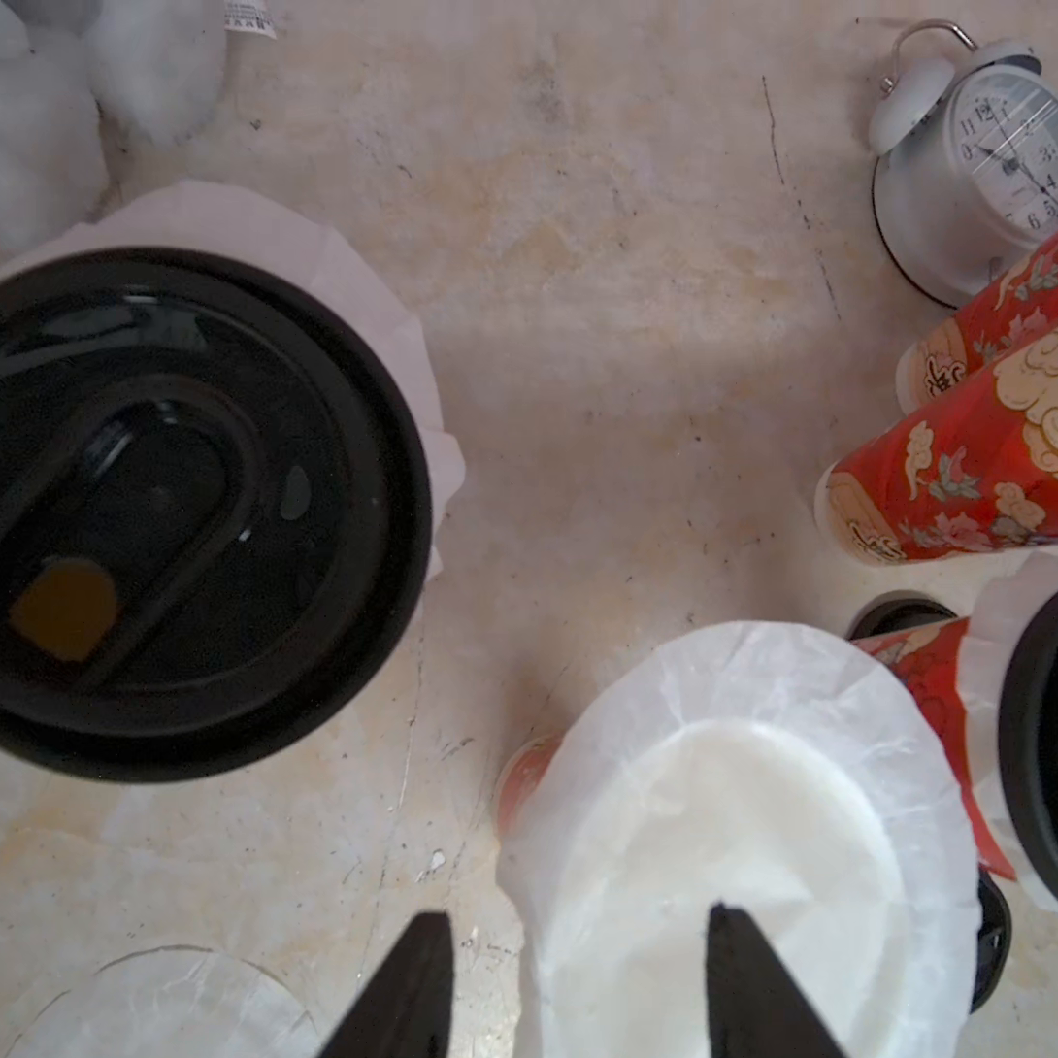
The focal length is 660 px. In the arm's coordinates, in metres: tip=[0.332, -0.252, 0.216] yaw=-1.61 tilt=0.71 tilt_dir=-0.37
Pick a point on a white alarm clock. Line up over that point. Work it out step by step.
White alarm clock: at (985, 160)
Where the gripper would land: (532, 889)
Offset right in the image ~ 0.275 m
Offset up in the image ~ 0.308 m
Image right, in the arm's axes = (cos(yaw), sin(yaw)) = (cos(-1.61), sin(-1.61)) = (-0.039, -0.999)
Image up, in the arm's axes = (-sin(yaw), cos(yaw)) = (0.999, -0.039)
Move = offset right * image right + offset up * image up = 0.275 * (-0.039, -0.999) + 0.308 * (0.999, -0.039) = (0.297, -0.287) m
Goal = tip + move = (0.332, -0.252) + (0.297, -0.287) = (0.629, -0.539) m
Distance to move = sqrt(0.297**2 + (-0.287)**2) = 0.413 m
Lined up before the move (within 0.02 m)? 0.413 >= 0.02, so no
